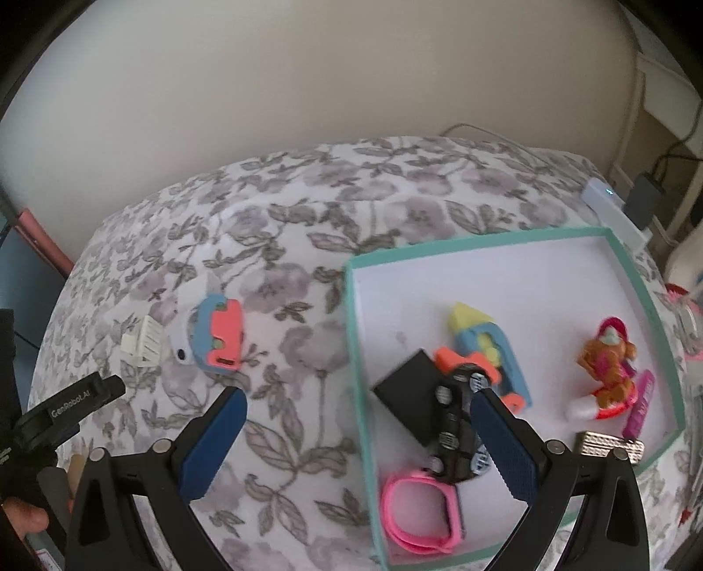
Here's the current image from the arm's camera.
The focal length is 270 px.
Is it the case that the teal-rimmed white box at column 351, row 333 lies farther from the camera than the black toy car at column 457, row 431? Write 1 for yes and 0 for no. 1
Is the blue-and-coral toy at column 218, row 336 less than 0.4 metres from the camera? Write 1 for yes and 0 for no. 1
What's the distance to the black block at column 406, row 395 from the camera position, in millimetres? 156 millimetres
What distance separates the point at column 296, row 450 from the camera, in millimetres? 178 millimetres
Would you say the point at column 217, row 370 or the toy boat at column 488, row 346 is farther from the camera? The point at column 217, row 370
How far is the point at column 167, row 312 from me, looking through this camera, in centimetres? 27 centimetres
